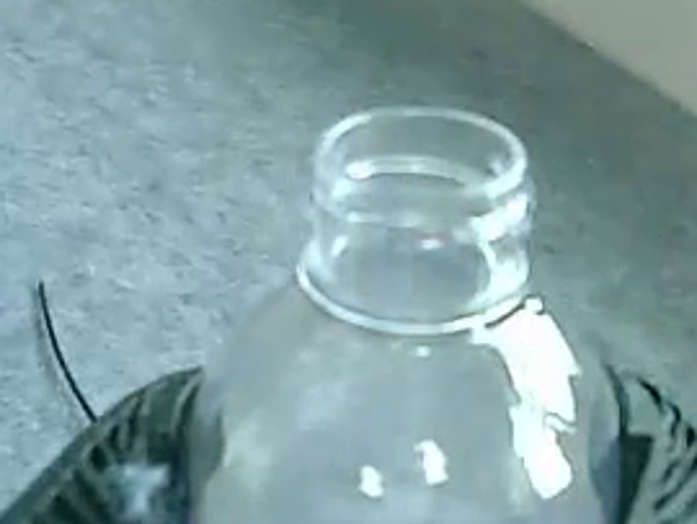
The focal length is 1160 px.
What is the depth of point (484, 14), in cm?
63.8
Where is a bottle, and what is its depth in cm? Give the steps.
Position in the image: (404, 434)
Edge pixels: (189, 453), (615, 453)
Apparent span = 615 - 189 = 426 px
Actual span: about 4.2 cm
Depth = focal length * actual span / apparent span = 1160 * 4.2 / 426 = 11.4 cm
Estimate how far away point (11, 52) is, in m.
0.50
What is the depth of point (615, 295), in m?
0.44
